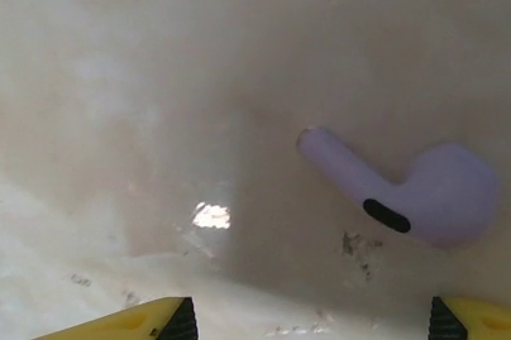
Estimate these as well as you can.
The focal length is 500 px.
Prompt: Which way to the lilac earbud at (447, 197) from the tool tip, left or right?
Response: right

